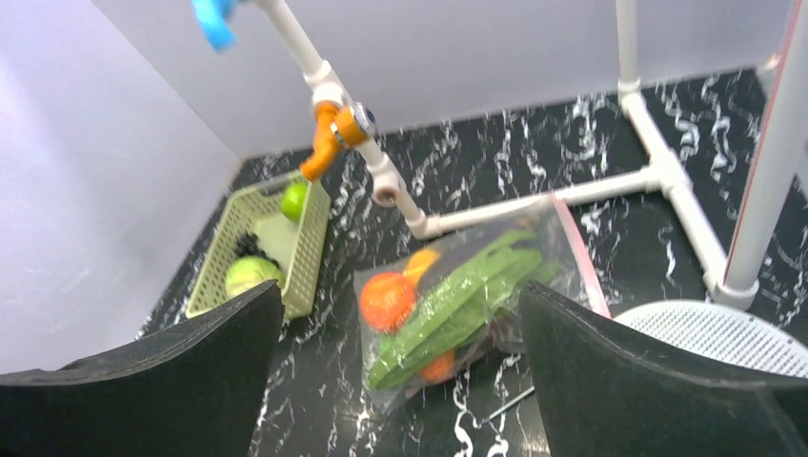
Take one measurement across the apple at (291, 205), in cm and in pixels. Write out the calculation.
Actual size: about 6.7 cm
Edges: (288, 218), (296, 184)
Apparent size = sqrt((296 - 288)^2 + (218 - 184)^2) = 35 px
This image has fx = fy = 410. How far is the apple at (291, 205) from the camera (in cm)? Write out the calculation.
Depth = focal length * actual size / apparent size = 410 * 6.7 / 35 = 78.5 cm
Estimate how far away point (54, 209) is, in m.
0.769
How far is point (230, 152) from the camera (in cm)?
112.5
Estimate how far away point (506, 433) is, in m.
0.464
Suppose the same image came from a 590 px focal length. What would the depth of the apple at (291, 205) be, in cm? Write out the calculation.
Depth = focal length * actual size / apparent size = 590 * 6.7 / 35 = 112.9 cm
